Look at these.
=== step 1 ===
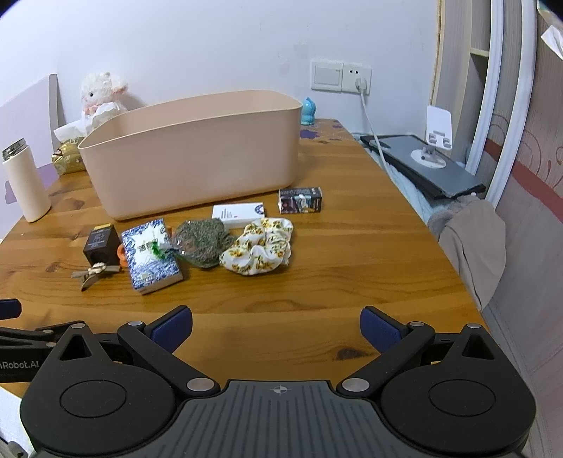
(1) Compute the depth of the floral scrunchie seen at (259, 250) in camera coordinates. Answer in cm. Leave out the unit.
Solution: 21.9
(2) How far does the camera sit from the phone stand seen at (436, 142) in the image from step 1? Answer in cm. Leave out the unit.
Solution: 46.3
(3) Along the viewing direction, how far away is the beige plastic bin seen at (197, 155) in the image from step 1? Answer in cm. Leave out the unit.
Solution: 26.3
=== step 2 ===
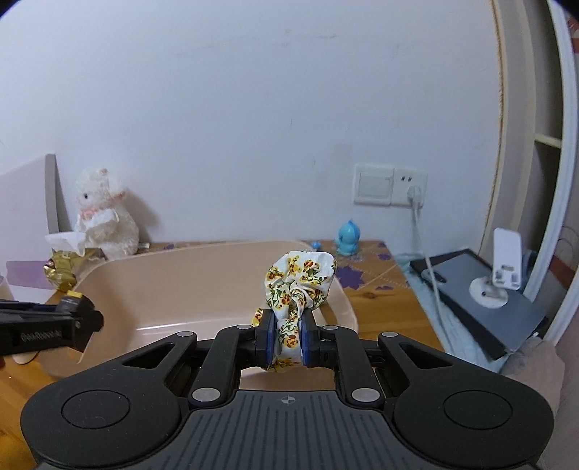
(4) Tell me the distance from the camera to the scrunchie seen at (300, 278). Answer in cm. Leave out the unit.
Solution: 13.7
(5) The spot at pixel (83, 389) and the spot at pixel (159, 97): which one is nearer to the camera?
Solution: spot at pixel (83, 389)
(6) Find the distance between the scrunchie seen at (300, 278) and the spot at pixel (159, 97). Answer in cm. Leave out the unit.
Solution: 52.7
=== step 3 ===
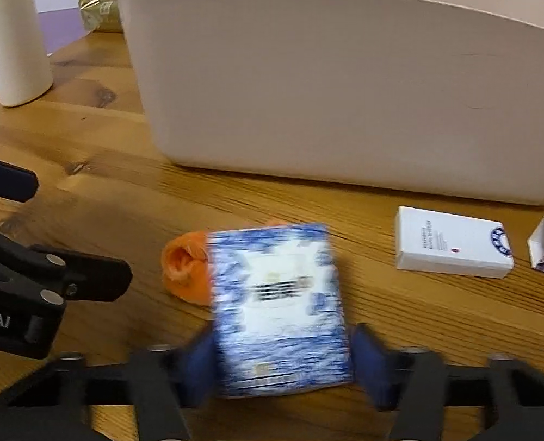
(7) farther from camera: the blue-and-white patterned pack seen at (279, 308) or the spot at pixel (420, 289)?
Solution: spot at pixel (420, 289)
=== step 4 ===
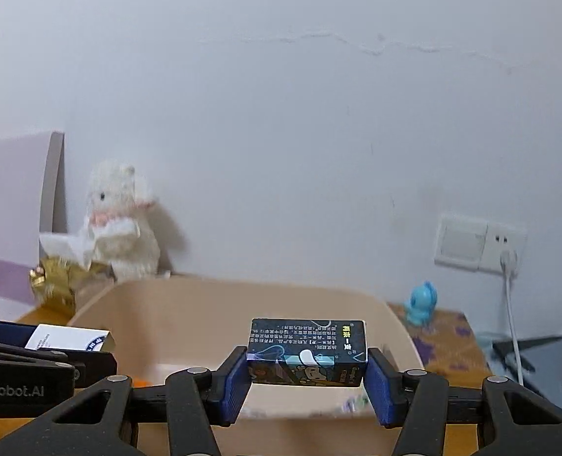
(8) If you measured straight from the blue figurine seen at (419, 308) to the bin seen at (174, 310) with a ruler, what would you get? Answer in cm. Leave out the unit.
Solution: 36.6
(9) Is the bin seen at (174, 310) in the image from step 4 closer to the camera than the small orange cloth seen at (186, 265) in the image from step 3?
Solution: no
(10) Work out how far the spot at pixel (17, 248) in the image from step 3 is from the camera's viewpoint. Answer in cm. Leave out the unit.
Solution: 10.8
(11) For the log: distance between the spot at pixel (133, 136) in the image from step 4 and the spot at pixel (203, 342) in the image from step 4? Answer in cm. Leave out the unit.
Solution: 43.7
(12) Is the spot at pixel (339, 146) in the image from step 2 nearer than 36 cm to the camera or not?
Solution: no
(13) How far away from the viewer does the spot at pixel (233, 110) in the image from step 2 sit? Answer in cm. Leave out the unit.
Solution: 46.6
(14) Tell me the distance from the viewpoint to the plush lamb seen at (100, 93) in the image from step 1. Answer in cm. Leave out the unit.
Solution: 45.0
